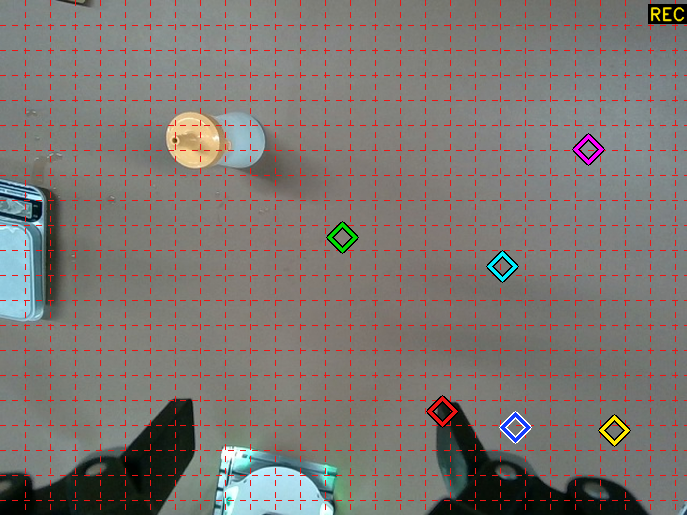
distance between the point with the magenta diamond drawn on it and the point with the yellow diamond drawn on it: 0.445 meters
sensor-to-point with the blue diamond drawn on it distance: 0.659 meters
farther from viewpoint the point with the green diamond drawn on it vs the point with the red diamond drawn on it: the point with the green diamond drawn on it
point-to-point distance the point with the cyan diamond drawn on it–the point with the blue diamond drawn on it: 0.273 meters
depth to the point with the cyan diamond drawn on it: 0.587 meters
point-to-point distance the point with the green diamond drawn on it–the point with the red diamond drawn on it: 0.457 meters
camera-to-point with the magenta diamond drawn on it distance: 0.540 meters
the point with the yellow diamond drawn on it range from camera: 0.654 meters
